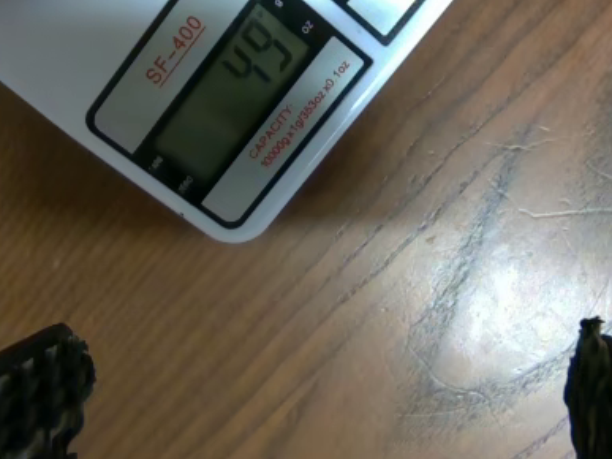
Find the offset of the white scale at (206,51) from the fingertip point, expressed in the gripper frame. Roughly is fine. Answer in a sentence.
Move the gripper 4 centimeters left, 4 centimeters up and 8 centimeters forward.
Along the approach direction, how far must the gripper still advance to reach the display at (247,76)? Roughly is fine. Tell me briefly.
Roughly 8 centimeters ahead of the tips.
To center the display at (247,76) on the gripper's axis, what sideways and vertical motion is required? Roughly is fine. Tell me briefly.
The gripper should go 2 centimeters left and 3 centimeters up.
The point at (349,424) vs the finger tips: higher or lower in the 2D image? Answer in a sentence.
In the 2D image, the point at (349,424) appears lower than the finger tips.
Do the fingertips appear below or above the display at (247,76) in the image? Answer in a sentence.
The fingertips appear below the display at (247,76) in the image.
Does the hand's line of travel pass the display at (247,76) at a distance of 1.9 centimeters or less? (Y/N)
N
